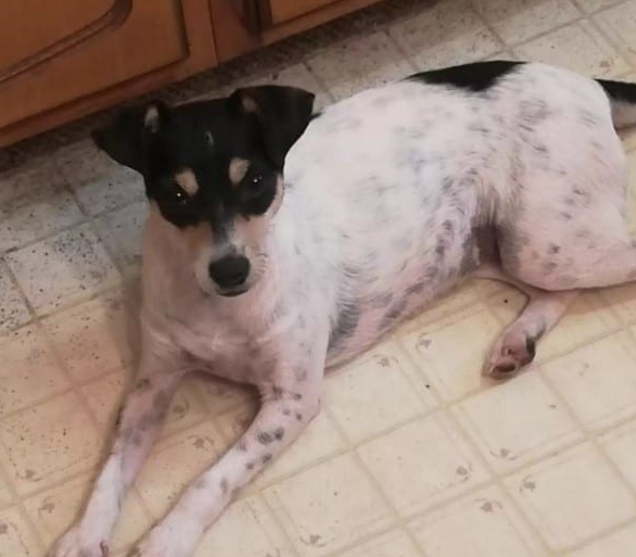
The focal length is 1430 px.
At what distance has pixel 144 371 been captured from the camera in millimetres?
2165

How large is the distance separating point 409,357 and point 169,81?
2.17 ft

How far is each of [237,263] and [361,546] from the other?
1.55ft

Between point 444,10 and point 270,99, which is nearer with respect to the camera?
point 270,99

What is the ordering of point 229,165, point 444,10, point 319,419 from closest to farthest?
1. point 229,165
2. point 319,419
3. point 444,10

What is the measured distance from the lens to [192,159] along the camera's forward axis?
182cm

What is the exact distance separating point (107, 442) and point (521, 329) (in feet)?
2.18

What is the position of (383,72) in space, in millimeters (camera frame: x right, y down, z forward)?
(122, -384, 2654)

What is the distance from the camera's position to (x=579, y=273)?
2.22 metres

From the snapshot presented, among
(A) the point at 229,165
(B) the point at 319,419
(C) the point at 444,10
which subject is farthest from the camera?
(C) the point at 444,10

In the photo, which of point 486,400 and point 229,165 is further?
point 486,400

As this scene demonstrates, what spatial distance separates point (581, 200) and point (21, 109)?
928mm

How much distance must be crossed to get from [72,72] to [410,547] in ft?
3.13

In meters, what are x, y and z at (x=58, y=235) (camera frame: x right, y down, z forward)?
(-0.45, -0.07, 2.46)

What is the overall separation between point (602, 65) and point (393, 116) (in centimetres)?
62

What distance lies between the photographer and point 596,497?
2.07 meters

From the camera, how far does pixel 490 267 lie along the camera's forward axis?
2.33 metres

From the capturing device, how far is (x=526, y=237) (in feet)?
7.22

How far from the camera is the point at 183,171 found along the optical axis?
1.82m

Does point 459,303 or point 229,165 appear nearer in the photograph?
point 229,165

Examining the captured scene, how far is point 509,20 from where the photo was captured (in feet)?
8.88

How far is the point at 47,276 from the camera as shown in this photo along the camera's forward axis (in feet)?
7.87

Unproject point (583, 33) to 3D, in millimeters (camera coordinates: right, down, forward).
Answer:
(500, -462, 2679)
